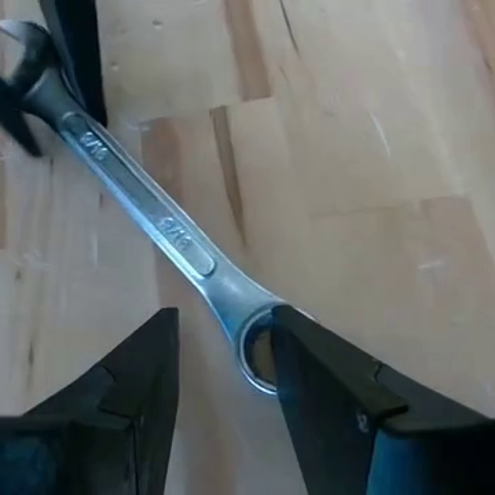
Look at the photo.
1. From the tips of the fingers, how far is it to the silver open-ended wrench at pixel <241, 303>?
0.012 m
